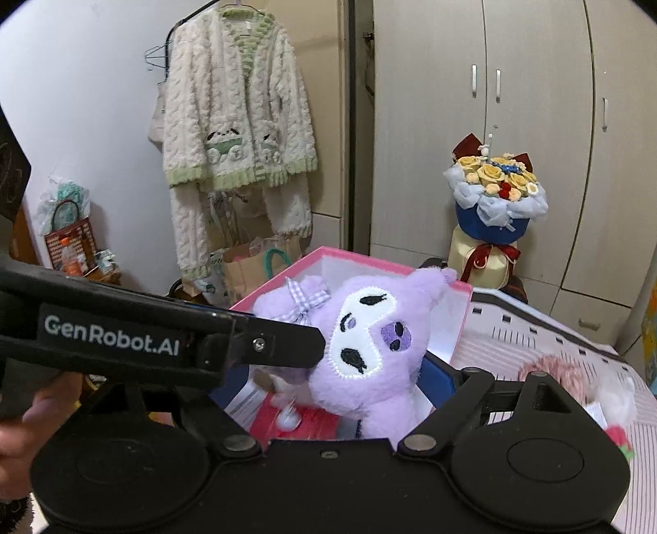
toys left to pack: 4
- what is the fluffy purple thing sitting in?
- a pink box
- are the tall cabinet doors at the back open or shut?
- the tall cabinet doors are shut.
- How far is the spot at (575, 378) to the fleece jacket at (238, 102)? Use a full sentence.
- Between the spot at (575, 378) and the fleece jacket at (238, 102), the distance is 104.6 cm.
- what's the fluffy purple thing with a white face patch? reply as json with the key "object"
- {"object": "plush toy"}
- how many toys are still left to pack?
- there are 4 toys left to pack.
